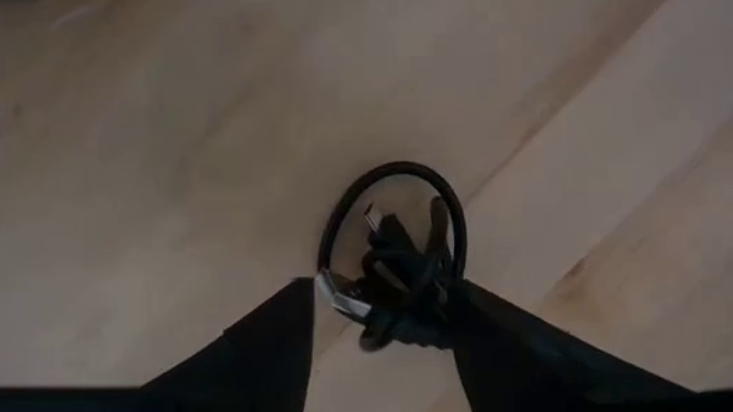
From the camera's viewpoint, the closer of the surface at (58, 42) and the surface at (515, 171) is the surface at (58, 42).
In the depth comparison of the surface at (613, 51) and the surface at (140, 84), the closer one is the surface at (140, 84).
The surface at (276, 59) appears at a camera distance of 12 cm.
